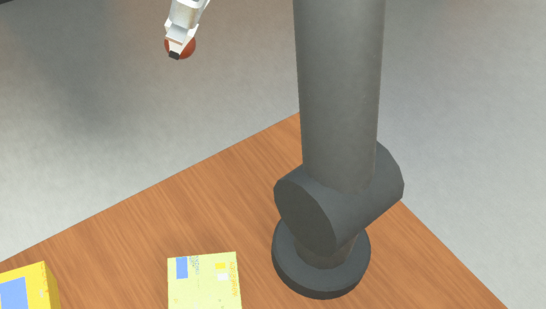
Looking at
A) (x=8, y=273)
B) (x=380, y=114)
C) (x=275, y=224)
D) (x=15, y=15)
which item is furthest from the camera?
(x=15, y=15)

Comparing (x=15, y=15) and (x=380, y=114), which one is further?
(x=15, y=15)

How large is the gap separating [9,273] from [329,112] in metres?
0.412

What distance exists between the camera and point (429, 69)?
2102mm

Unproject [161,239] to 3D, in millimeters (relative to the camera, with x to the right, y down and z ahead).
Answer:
(-150, 114, 680)

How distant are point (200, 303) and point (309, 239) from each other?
0.526 feet

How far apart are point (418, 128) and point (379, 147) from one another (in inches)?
55.91

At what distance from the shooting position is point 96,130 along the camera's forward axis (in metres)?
1.776

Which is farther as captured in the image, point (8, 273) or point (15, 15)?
point (15, 15)

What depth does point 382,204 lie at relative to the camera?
53.7cm

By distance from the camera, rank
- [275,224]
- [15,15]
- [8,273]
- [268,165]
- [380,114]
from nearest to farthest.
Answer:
[8,273], [275,224], [268,165], [380,114], [15,15]

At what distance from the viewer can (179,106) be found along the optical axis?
1.873m

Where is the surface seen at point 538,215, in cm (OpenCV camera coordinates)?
(89.1, 20.4, 169.2)

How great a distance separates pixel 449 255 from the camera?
2.285 ft

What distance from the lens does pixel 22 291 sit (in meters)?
0.564

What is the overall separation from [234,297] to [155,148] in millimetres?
1208

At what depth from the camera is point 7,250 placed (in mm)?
1478

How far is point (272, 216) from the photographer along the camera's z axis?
71.4 cm

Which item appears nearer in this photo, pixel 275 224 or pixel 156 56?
pixel 275 224

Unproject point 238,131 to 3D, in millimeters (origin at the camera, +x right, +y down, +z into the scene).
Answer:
(-124, -85, 1822)

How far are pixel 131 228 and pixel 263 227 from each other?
0.591 ft

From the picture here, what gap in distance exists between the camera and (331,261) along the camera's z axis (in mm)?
616

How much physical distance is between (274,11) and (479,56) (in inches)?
36.02
